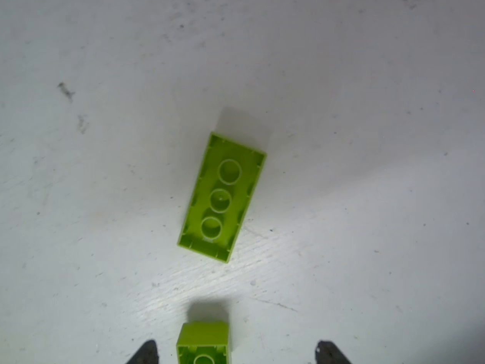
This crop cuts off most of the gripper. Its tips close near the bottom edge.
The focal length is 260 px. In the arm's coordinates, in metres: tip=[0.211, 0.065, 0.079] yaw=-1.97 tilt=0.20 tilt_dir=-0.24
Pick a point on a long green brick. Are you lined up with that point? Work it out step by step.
Long green brick: pixel (223, 197)
Going straight down, the gripper lands at: (236, 258)
Offset right in the picture: about -0.007 m
Offset up in the picture: about 0.040 m
Picture right, in the arm's axes = (cos(yaw), sin(yaw)) = (cos(-1.97), sin(-1.97)) = (-0.389, -0.921)
Picture up, in the arm's axes = (-sin(yaw), cos(yaw)) = (0.921, -0.389)
Move = offset right * picture right + offset up * picture up = -0.007 * (-0.389, -0.921) + 0.040 * (0.921, -0.389) = (0.040, -0.009) m
Target = tip + move = (0.211, 0.065) + (0.040, -0.009) = (0.251, 0.056) m
Distance to move = sqrt(0.040^2 + (-0.009)^2) = 0.041 m
Lined up (within 0.02 m)? 0.041 >= 0.02, so no
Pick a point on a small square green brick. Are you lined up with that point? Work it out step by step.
Small square green brick: pixel (204, 357)
Going straight down, the gripper lands at: (236, 258)
Offset right in the picture: about -0.020 m
Offset up in the picture: about -0.058 m
Picture right, in the arm's axes = (cos(yaw), sin(yaw)) = (cos(-1.97), sin(-1.97)) = (-0.389, -0.921)
Picture up, in the arm's axes = (-sin(yaw), cos(yaw)) = (0.921, -0.389)
Move = offset right * picture right + offset up * picture up = -0.020 * (-0.389, -0.921) + (-0.058) * (0.921, -0.389) = (-0.046, 0.041) m
Target = tip + move = (0.211, 0.065) + (-0.046, 0.041) = (0.165, 0.106) m
Distance to move = sqrt((-0.046)^2 + 0.041^2) = 0.062 m
Lined up (within 0.02 m)? 0.062 >= 0.02, so no
